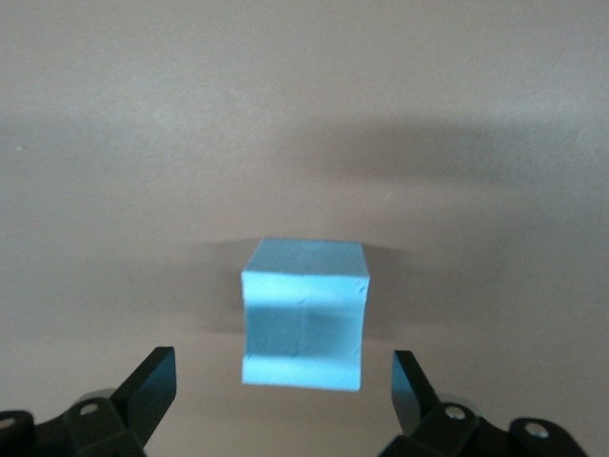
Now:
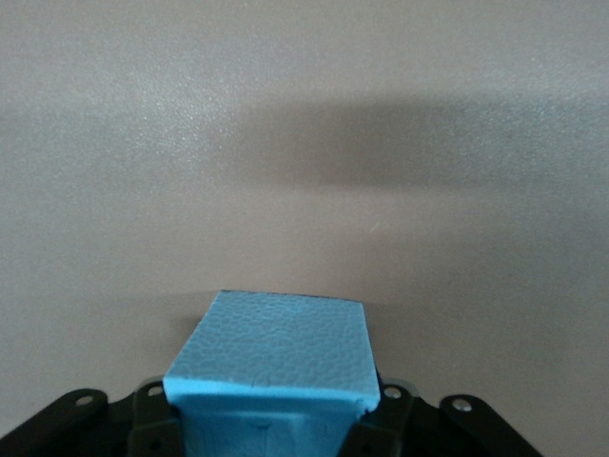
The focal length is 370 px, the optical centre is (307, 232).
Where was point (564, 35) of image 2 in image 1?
[510, 77]
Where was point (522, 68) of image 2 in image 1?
[484, 96]
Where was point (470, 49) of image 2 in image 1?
[451, 84]
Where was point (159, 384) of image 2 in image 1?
on the gripper
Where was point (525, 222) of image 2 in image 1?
[486, 196]
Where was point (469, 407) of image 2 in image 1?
on the gripper
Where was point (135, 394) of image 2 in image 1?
on the gripper
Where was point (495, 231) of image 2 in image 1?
[466, 202]
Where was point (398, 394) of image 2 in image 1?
on the gripper
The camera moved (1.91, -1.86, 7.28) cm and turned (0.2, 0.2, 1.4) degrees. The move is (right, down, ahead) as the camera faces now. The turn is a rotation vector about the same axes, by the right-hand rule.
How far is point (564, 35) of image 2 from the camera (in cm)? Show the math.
In image 1: (510, 77)
Lens distortion: small
With the camera's turn undone = (510, 77) rotated by (-0.2, -0.2, -1.4) degrees = (504, 74)
Disparity in x = 504 - 564 = -60 px
Pixels from centre = 504 - 307 = 197 px
Depth = (focal length * move right - pixels from centre * move ahead) / disparity = (370 * 1.91 - 197 * 7.28) / (-60) = (706.7 - 1434.16) / (-60) = -727.46 / (-60) = 12.1 cm
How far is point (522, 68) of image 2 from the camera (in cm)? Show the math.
In image 1: (484, 96)
Lens distortion: small
With the camera's turn undone = (484, 96) rotated by (-0.2, -0.2, -1.4) degrees = (479, 93)
Disparity in x = 479 - 522 = -43 px
Pixels from centre = 479 - 307 = 172 px
Depth = (focal length * move right - pixels from centre * move ahead) / disparity = (370 * 1.91 - 172 * 7.28) / (-43) = (706.7 - 1252.16) / (-43) = -545.46 / (-43) = 12.7 cm
